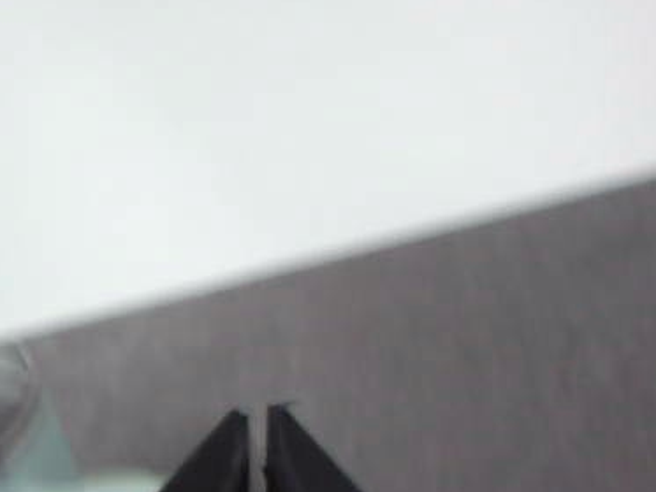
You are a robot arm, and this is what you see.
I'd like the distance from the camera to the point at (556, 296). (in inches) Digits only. 23.0
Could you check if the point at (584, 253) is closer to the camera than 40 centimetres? no
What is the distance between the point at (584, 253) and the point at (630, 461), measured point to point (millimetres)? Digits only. 255
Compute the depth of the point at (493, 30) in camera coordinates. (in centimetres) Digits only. 70.6
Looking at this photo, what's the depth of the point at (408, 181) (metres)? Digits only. 0.755
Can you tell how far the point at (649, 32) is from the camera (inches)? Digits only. 27.7
